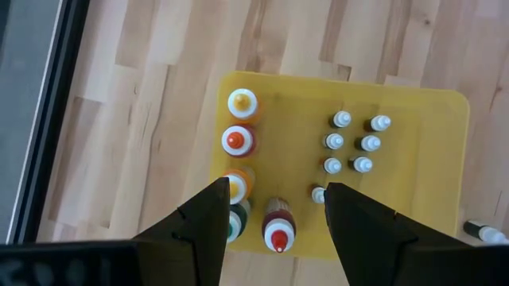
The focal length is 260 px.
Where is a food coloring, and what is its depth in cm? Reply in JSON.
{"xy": [241, 144], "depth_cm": 23.3}
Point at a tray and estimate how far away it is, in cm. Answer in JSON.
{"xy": [413, 206], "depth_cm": 32.0}
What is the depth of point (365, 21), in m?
0.324
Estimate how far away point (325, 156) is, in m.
0.326
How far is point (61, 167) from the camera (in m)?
0.349
